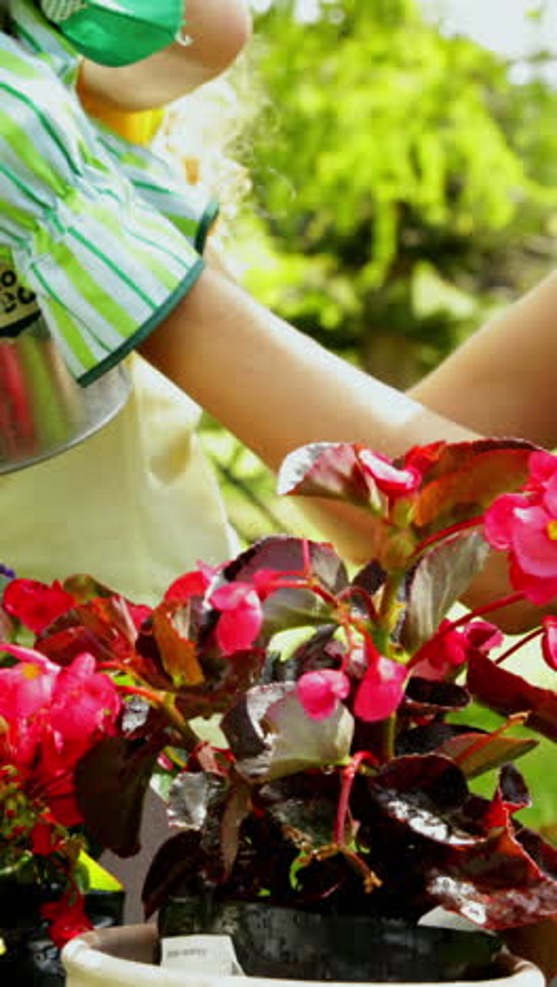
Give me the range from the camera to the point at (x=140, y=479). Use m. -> It's roughly 1.812 m from the lens.
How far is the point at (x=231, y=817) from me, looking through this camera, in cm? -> Approximately 114.1 cm.
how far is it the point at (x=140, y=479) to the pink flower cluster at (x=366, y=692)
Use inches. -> Roughly 28.3 in.
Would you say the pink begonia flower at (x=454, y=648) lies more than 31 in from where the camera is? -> yes
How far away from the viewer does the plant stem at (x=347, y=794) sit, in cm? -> Close to 111.5 cm.
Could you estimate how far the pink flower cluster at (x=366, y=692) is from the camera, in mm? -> The depth is 1119 mm.
